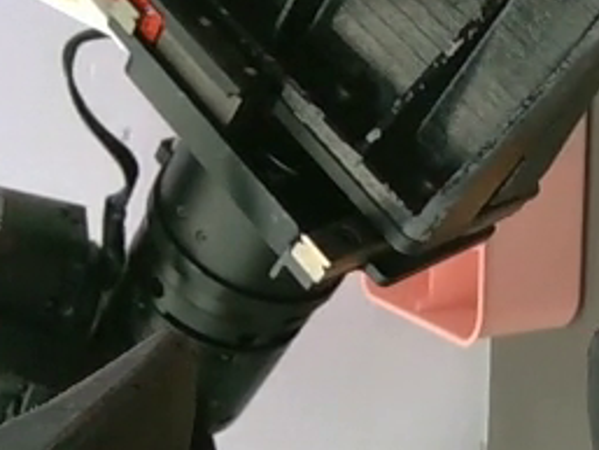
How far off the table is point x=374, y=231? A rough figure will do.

28 cm

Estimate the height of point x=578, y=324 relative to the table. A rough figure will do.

0 cm

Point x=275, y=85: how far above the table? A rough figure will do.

30 cm

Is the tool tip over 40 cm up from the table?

no

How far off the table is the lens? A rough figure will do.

35 cm

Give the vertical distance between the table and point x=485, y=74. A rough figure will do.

26 cm

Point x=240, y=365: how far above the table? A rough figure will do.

29 cm

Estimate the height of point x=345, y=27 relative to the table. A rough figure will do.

28 cm

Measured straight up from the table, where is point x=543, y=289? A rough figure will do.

3 cm

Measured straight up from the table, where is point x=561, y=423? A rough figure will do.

0 cm

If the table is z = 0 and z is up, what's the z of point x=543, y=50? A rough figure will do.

25 cm

